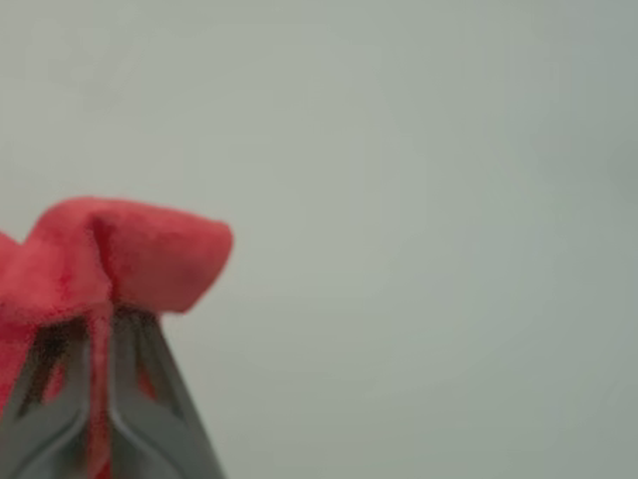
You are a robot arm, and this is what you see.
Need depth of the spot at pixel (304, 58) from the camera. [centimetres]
40.6
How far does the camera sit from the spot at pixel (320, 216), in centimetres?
43.3
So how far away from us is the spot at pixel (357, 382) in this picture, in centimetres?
47.2
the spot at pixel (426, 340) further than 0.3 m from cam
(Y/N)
Y
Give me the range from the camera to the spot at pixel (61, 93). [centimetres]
37.6
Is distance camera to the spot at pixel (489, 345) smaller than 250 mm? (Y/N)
N
